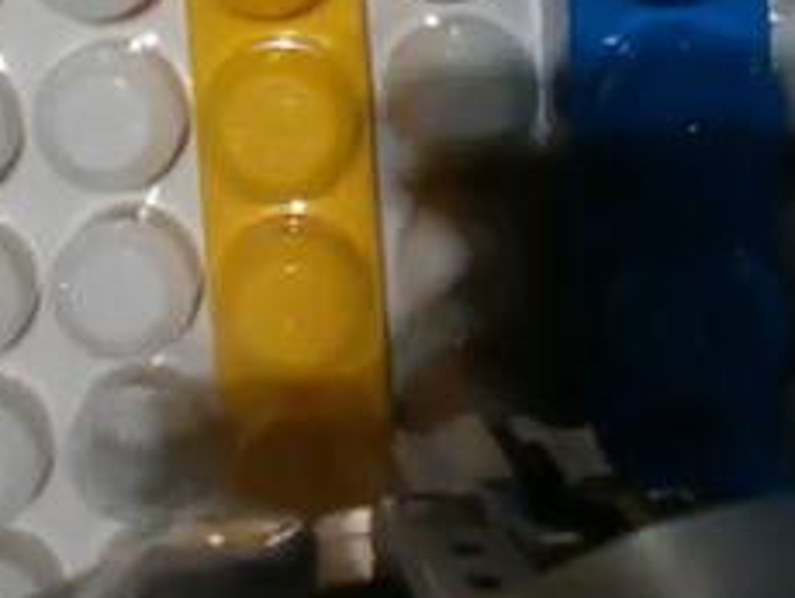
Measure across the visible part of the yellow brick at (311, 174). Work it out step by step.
True span ≈ 3.1 cm
Endpoints: (203, 183), (376, 170)
Span in the image = √((376 - 203)² + (183 - 170)²) = 173 px
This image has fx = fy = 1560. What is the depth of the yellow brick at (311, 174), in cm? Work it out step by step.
Distance from the camera = focal length × true span / span in the image = 1560 × 3.1 / 173 = 28.0 cm
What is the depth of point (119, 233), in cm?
28.7
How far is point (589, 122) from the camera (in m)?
0.249
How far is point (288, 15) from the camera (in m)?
0.269
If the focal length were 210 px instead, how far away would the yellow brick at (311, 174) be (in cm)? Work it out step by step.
Distance from the camera = focal length × true span / span in the image = 210 × 3.1 / 173 = 3.8 cm
